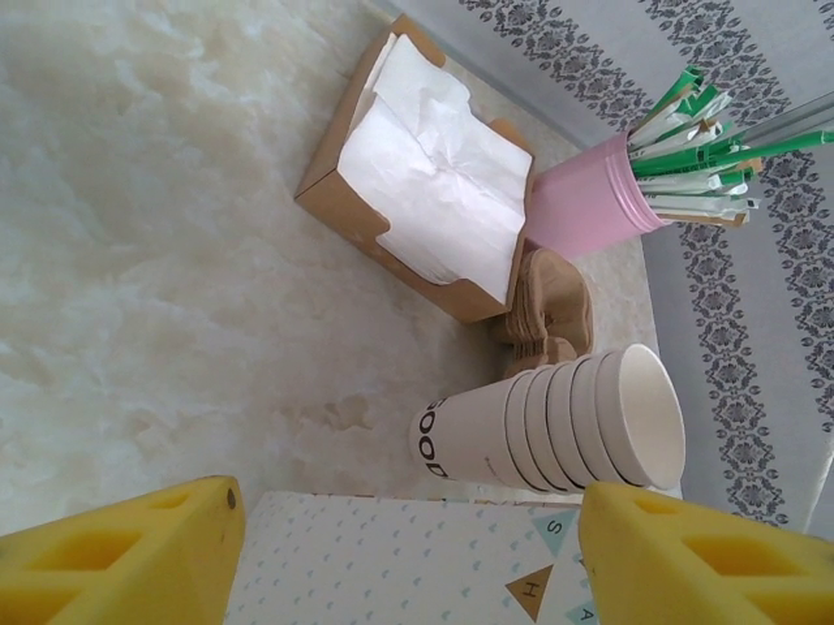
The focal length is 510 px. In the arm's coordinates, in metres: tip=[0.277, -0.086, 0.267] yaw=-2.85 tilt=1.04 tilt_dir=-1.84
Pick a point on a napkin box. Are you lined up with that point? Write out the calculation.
Napkin box: pixel (326, 195)
Where the gripper would land if lowered straight down: (87, 505)
Gap right in the picture: about 0.107 m
Gap up in the picture: about 0.223 m
Picture right, in the arm's axes = (cos(yaw), sin(yaw)) = (cos(-2.85), sin(-2.85)) = (-0.958, -0.287)
Picture up, in the arm's axes = (-sin(yaw), cos(yaw)) = (0.287, -0.958)
Move = gap right * picture right + gap up * picture up = 0.107 * (-0.958, -0.287) + 0.223 * (0.287, -0.958) = (-0.039, -0.244) m
Goal = tip + move = (0.277, -0.086) + (-0.039, -0.244) = (0.238, -0.330) m
Length of the move = sqrt((-0.039)^2 + (-0.244)^2) = 0.247 m
Lined up (within 0.02 m)? 0.247 >= 0.02, so no
